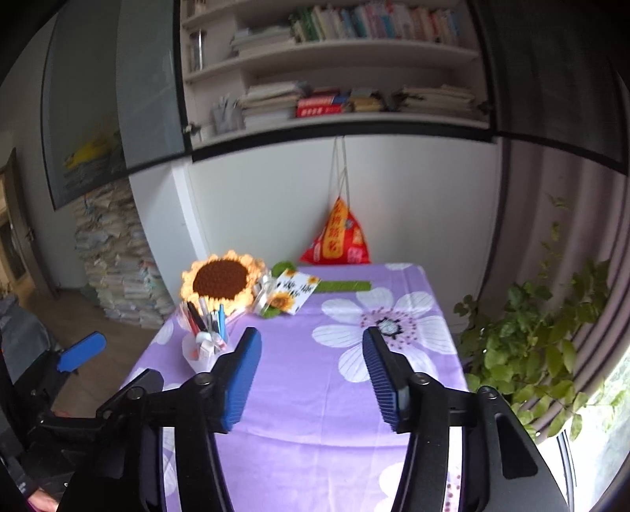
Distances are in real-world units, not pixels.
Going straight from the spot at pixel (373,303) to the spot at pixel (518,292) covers 13.6 in.
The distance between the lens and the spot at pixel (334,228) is 25.7 in.
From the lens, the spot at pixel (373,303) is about 18.4 in away.
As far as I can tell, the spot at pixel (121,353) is 41.0 in from the camera.
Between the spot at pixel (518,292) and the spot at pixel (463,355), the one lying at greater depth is the spot at pixel (463,355).
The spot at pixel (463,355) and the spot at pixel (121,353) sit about 65.7 in from each other.
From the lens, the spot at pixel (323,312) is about 18.4 in away.
